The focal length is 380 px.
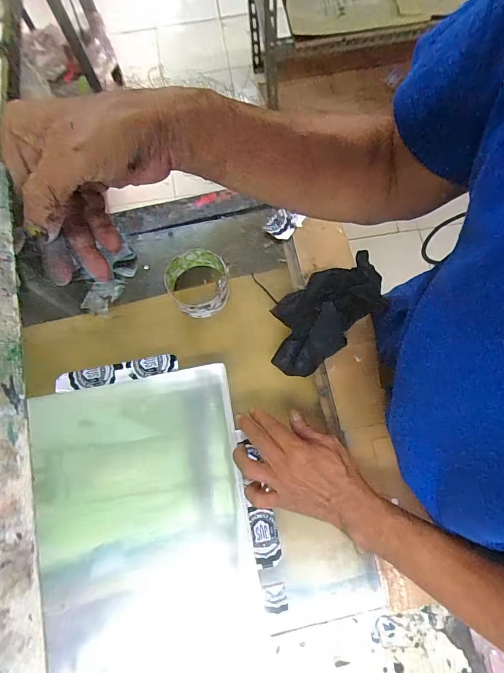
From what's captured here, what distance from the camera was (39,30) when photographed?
122.2cm

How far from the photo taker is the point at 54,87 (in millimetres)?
1232

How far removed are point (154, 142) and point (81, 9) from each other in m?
1.323

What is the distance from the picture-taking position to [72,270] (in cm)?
27.5

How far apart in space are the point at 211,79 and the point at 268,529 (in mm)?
1653

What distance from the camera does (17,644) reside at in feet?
0.531

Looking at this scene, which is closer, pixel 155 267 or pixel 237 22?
pixel 155 267

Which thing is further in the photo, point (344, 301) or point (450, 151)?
point (344, 301)

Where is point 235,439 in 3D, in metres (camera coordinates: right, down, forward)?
(-0.021, 0.129, 0.475)

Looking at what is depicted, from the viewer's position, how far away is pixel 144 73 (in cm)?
168.2

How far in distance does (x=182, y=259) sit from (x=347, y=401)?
284 millimetres

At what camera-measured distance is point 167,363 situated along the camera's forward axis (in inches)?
19.71

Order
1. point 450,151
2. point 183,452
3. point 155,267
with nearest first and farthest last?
point 450,151 → point 155,267 → point 183,452

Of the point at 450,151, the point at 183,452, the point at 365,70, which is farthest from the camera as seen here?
the point at 365,70

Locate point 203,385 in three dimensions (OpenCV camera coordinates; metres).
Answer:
(-0.063, 0.064, 0.492)

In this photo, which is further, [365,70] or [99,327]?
[365,70]

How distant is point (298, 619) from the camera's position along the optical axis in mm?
422

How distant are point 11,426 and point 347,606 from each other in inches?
16.39

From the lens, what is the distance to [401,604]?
1.373 ft

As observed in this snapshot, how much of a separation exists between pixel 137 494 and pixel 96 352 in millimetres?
252

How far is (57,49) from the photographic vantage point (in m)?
1.255

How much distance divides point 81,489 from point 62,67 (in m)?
1.294

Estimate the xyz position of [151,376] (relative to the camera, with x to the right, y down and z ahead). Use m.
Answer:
(-0.129, 0.052, 0.493)
